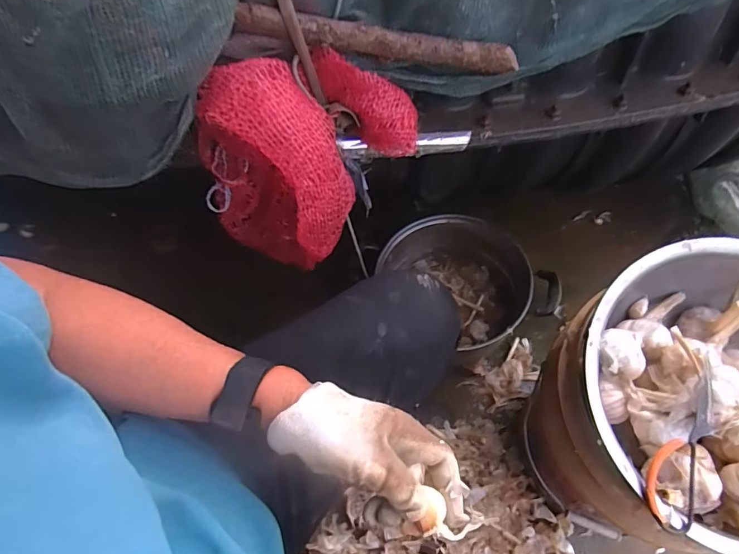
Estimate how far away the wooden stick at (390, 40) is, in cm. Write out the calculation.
Edge pixels: (235, 17), (517, 63)
Real size across the view ≈ 27.7 cm
Size in pixels = √((517 - 235)² + (63 - 17)²) = 286 px
Focal length ≈ 430 px
Distance = focal length × real size / size in pixels = 430 × 27.7 / 286 = 41.6 cm
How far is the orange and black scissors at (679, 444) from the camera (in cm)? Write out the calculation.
Edge pixels: (706, 358), (674, 534)
Real size across the view ≈ 16.4 cm
Size in pixels = √((706 - 674)² + (534 - 358)²) = 179 px
Distance = focal length × real size / size in pixels = 430 × 16.4 / 179 = 39.4 cm
